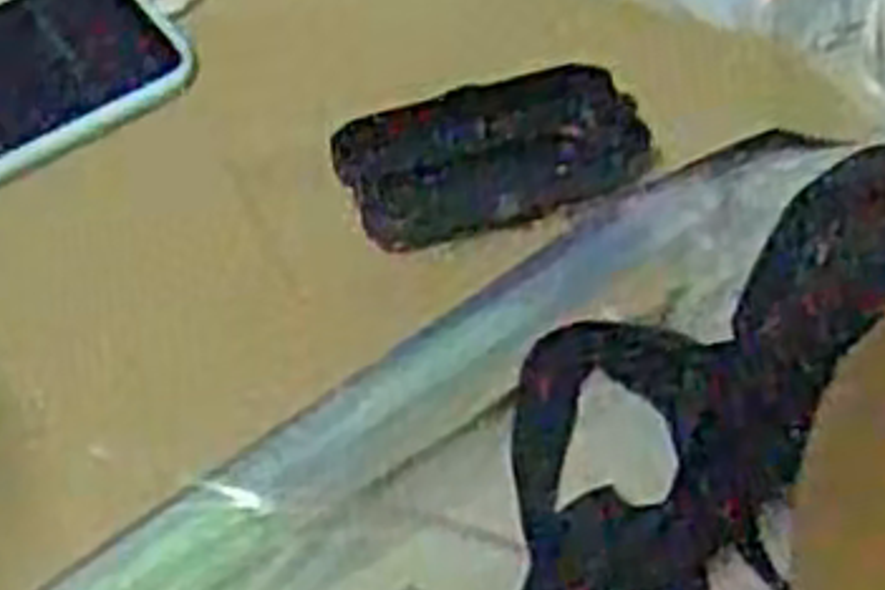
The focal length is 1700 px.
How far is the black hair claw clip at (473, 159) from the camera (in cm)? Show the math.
Endpoints: (340, 183), (637, 109)
Actual size ≈ 11.5 cm
Size in the image = √((637 - 340)² + (183 - 109)²) = 306 px
Depth = focal length × actual size / size in the image = 1700 × 11.5 / 306 = 63.9 cm
